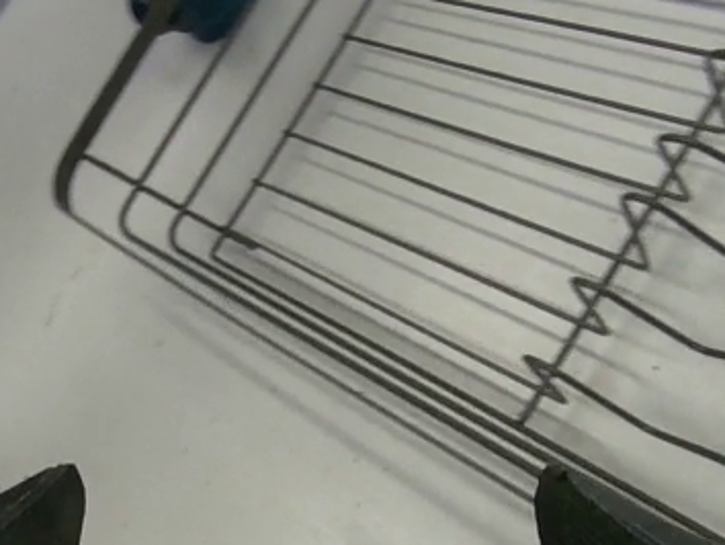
How far does the camera sit from the surface at [412, 148]?
Around 0.415m
Say how far the surface at [402, 384] is from the surface at [689, 410].
Around 0.121m
What is the distance between the camera and the surface at [668, 277]?
Around 0.330m
I'd like the distance from the camera to the surface at [402, 384].
Around 0.366m
What is the Euclidean distance between the surface at [568, 445] and the surface at [252, 355]?
Around 0.167m
